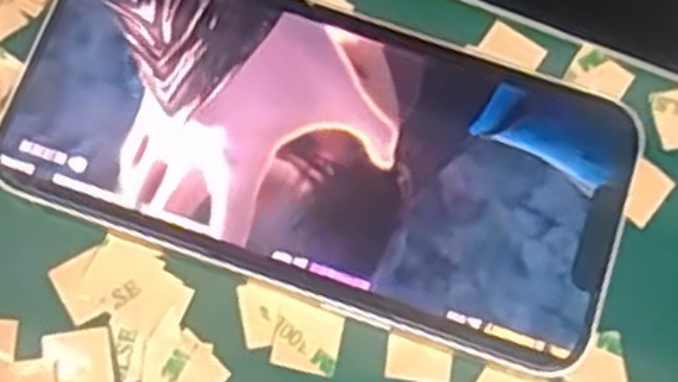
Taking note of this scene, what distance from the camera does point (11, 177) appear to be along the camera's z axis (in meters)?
0.235

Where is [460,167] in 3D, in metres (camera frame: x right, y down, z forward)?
(0.029, -0.006, 0.244)

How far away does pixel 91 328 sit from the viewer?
9.15 inches

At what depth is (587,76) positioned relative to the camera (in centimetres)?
26.5

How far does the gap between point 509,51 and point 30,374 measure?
0.464ft

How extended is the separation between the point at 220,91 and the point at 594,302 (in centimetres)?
10.0

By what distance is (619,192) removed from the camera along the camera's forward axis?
245mm

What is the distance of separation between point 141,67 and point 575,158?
105mm

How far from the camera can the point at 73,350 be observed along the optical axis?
0.757 feet

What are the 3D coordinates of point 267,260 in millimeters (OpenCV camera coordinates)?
(-16, 16, 233)

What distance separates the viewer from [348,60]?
0.820ft

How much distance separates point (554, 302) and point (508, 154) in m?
0.037

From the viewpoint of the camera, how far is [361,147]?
24.3cm

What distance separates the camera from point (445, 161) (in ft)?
0.800

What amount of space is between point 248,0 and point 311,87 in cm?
2.8

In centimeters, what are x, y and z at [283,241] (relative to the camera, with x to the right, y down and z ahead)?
(-1.3, 1.2, 23.5)

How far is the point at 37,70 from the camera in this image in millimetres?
242

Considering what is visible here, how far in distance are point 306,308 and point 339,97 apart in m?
0.051
